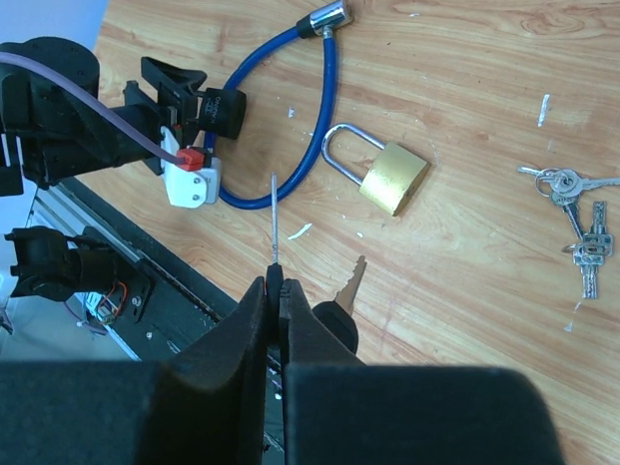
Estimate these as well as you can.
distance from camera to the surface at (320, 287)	17.5 inches.
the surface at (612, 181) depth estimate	12.5 inches.
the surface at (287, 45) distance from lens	19.7 inches.
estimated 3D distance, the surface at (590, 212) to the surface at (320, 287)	9.6 inches.
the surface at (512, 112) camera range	14.2 inches.
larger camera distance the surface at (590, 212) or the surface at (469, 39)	The surface at (469, 39).
